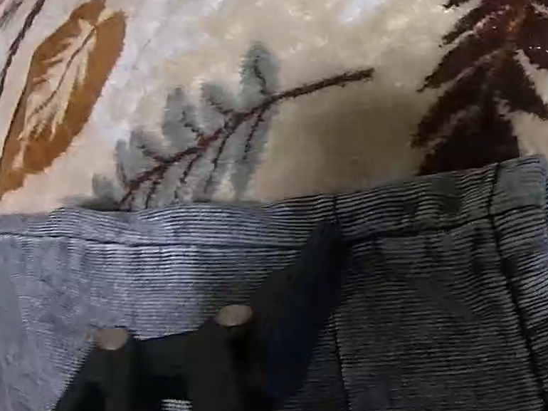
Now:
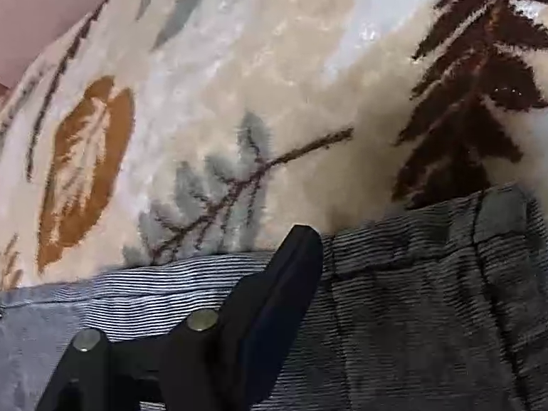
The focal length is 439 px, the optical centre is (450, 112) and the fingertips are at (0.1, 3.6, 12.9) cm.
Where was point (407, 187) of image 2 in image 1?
[429, 134]
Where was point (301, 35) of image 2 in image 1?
out of view
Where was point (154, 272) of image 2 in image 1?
[127, 218]
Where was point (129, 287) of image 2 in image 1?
[94, 230]
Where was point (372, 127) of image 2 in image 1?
[395, 70]
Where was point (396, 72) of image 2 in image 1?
[426, 18]
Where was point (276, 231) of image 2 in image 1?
[275, 172]
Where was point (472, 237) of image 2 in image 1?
[488, 209]
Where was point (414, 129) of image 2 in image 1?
[441, 76]
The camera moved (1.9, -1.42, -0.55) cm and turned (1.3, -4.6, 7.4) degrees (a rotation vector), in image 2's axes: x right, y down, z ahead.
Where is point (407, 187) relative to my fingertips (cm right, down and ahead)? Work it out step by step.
Match in image 1: (429, 134)
Lens distortion: small
Without the rotation = (429, 134) rotated by (-1.3, 4.6, -7.4) degrees = (468, 144)
Shift in x = 468 − 407 = 61 px
Pixels from centre = 468 − 450 = 18 px
Depth = (focal length × move right − pixels from centre × move ahead) / shift = (439 × 1.9 − 18 × (-0.55)) / 61 = (834.1 − (-9.9)) / 61 = 844 / 61 = 13.8 cm
Right of the camera = (x − centre x) × depth / focal length = (407 − 450) × 13.8 / 439 = -1.4 cm
Down from the camera = (y − centre y) × depth / focal length = (187 − 112) × 13.8 / 439 = 2.4 cm
Offset = (right, down, depth) − fingertips = (-1.4, 2.4, 13.8) − (0.1, 3.6, 12.9) = (-1.5, -1.2, 0.9) cm
If I closed now, would that point be between the fingertips? maybe
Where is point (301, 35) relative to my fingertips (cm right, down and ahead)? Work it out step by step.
Match in image 1: out of view, so can't triangulate
Estimated depth ≈ 17.6 cm
Right of the camera ≈ -6.3 cm
Down from the camera ≈ -3.3 cm
Offset = (right, down, depth) − fingertips = (-6.3, -3.3, 17.6) − (0.1, 3.6, 12.9) = (-6.4, -6.9, 4.7) cm
If I closed now, would that point be between the fingertips? no
